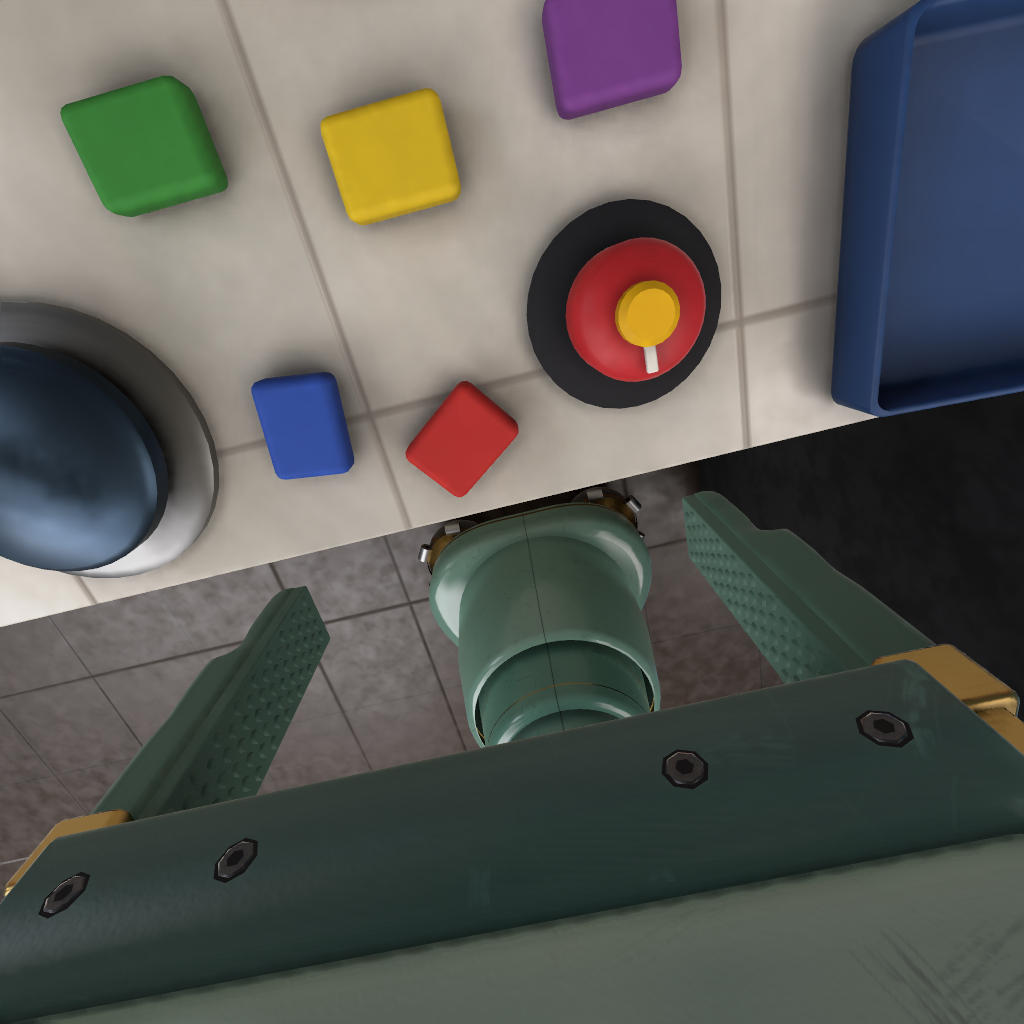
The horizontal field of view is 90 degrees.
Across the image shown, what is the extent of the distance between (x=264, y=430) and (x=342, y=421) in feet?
0.125

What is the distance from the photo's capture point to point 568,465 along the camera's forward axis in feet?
0.956

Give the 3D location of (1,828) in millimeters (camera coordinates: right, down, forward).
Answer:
(-1596, 990, 1604)

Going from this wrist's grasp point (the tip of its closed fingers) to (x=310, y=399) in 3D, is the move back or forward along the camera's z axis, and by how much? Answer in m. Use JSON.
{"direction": "forward", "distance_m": 0.102}

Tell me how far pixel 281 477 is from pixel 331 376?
5.9 cm

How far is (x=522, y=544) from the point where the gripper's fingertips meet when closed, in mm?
834

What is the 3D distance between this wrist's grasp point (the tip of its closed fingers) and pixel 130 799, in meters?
0.094

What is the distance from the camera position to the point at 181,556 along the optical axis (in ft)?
0.995

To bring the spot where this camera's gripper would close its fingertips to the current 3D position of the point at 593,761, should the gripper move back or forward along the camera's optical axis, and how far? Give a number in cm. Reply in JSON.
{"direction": "back", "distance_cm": 9.4}

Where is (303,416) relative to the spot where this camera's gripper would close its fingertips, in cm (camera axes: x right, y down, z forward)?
(-10.0, -6.5, 10.5)

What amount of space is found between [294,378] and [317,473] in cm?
4.9

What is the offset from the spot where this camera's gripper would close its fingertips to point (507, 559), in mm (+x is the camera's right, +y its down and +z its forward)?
(-4, 71, 805)

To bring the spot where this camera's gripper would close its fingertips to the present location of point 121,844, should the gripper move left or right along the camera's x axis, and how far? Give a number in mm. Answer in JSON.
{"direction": "left", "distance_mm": 44}

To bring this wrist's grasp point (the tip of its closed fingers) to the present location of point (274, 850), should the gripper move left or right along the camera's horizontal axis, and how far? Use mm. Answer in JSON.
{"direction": "left", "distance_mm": 22}

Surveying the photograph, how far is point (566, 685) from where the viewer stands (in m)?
0.701

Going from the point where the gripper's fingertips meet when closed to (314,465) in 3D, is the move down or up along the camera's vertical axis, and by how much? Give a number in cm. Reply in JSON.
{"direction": "up", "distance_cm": 4.1}

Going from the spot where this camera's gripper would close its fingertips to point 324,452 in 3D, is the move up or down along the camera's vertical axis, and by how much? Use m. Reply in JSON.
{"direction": "up", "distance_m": 0.048}

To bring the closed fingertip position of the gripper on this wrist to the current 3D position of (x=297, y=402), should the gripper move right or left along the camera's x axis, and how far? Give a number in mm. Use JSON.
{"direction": "left", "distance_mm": 102}

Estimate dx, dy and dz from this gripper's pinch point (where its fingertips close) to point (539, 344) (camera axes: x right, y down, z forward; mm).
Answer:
(18, -101, 104)

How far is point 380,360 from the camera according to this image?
26.5 cm
